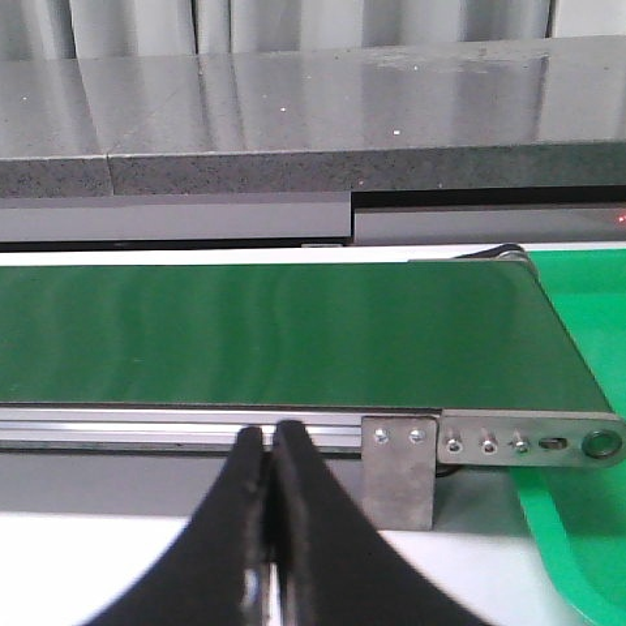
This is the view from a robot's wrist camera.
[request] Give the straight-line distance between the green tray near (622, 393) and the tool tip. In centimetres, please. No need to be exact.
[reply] About 34 centimetres.
